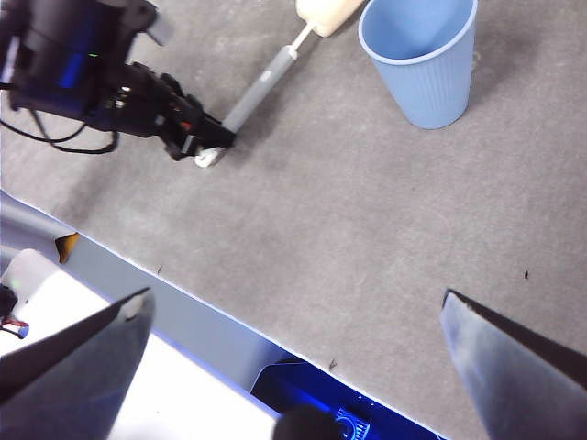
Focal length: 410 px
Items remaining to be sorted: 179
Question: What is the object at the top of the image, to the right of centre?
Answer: A blue ribbed cup.

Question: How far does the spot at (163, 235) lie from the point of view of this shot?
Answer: 0.464 m.

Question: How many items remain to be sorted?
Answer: 179 items.

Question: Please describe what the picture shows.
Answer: The picture shows a black robotic gripper at the handle of a utensil with a cream-coloured head, near a blue cup on a grey surface, with the camera's own gripper fingers visible at the lower edges.

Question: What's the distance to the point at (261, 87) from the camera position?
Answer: 0.466 m.

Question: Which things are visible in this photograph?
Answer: The photograph shows a blue cup, a utensil with a grey handle and a cream-coloured head, a black robotic arm with a gripper, a grey surface, and part of the gripper belonging to the camera's own arm.

